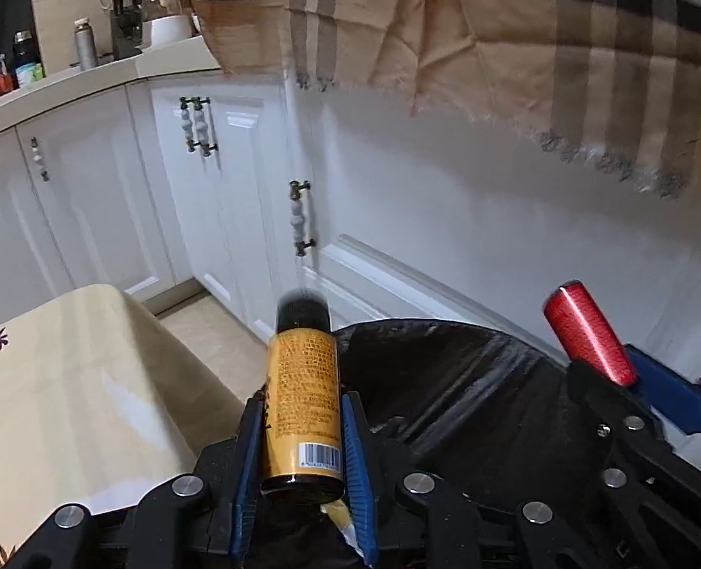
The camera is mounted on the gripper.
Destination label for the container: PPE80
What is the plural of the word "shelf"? Shelves
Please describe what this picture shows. A gripper holds a dark-capped container with a yellow-orange label above a black-lined bin, while another gripper holds a red cylinder, with white kitchen cabinets behind.
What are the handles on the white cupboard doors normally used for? They are used for pulling the doors open and pushing them shut.
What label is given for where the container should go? PPE80
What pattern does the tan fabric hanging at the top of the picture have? It has broad, darker vertical stripes.
Looking at this photo, what's the depth of the point at (257,458)? Around 9.1 centimetres.
Can you tell how far the point at (545,258) is from the camera? It's roughly 32.5 centimetres from the lens.
The floral cream tablecloth seen at (53,395) from the black cap seen at (304,314), distance? The distance is about 15.9 centimetres.
